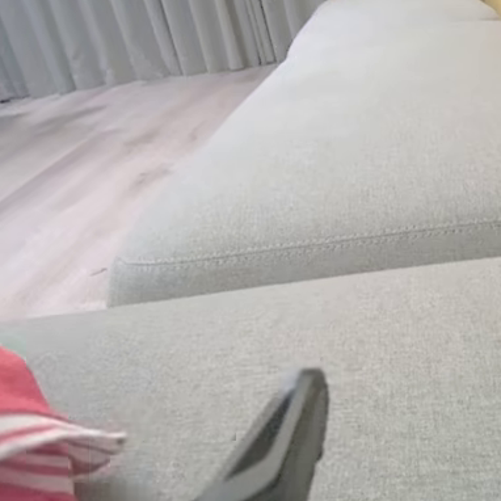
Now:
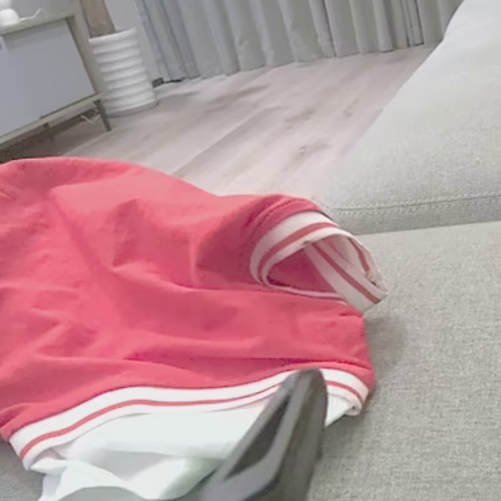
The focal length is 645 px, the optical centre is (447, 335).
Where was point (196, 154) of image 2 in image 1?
[20, 184]
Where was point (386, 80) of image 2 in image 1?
[236, 101]
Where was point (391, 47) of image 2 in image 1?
[242, 66]
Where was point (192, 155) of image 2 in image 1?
[15, 185]
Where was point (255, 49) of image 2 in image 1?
[91, 67]
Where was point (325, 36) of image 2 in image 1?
[170, 53]
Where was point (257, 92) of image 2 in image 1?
[94, 113]
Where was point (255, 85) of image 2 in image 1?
[91, 106]
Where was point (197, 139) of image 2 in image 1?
[23, 167]
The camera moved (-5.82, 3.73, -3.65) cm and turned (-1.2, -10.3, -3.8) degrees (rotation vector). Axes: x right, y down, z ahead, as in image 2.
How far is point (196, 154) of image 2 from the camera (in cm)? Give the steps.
Same point in image 1: (20, 184)
Lens distortion: too large to triangulate
Depth by eye ≈ 229.1 cm
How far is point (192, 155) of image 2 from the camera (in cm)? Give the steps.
Same point in image 1: (15, 185)
Lens distortion: too large to triangulate
Depth by eye ≈ 229.7 cm
